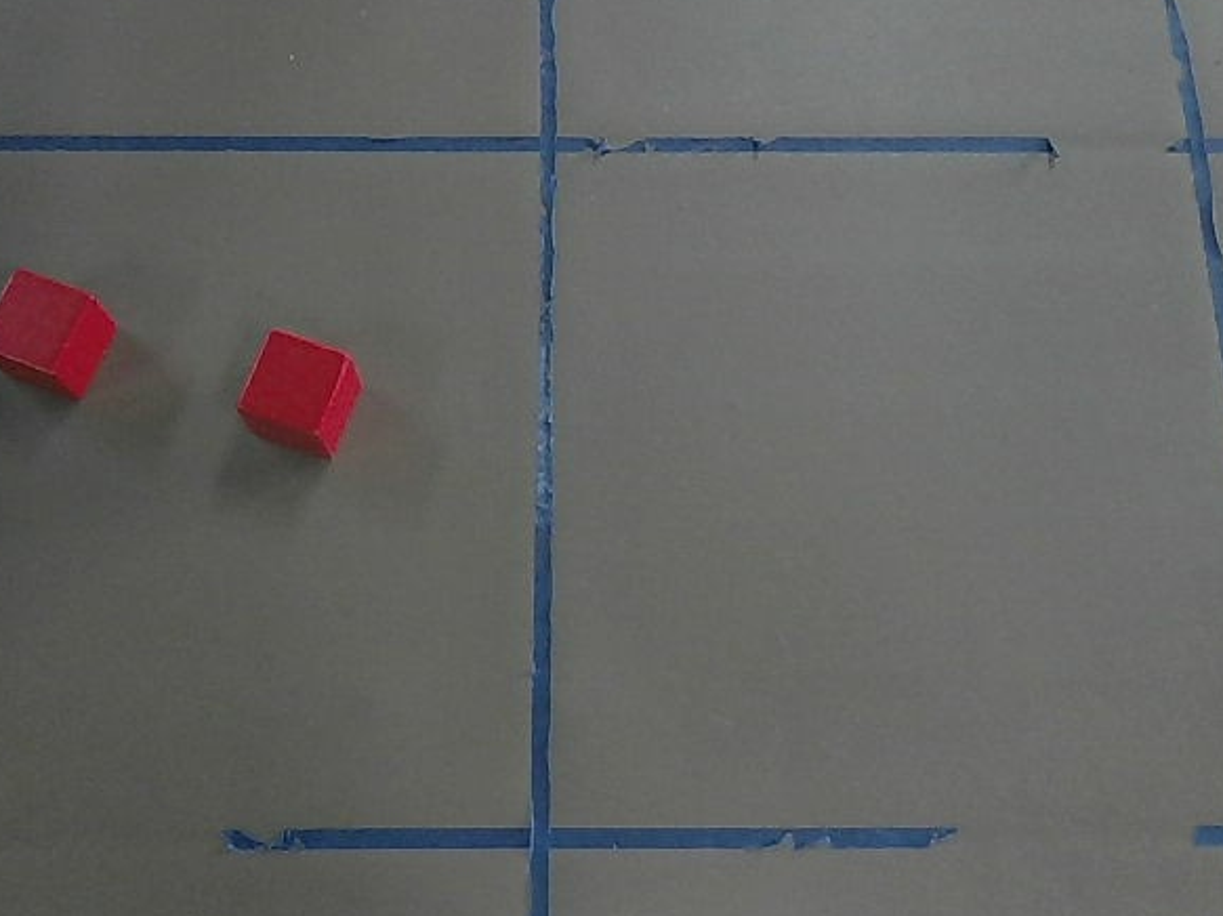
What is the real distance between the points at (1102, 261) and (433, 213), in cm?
39.9
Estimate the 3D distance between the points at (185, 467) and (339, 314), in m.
0.122
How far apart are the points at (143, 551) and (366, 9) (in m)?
0.362
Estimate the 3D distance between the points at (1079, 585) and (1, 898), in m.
0.586
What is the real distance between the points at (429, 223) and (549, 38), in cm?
14.7
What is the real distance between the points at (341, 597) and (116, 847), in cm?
16.7
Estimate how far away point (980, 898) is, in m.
0.748
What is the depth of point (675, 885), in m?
0.746
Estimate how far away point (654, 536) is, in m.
0.814
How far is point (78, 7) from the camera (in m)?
0.931
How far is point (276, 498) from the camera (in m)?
0.819
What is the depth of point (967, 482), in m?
0.824
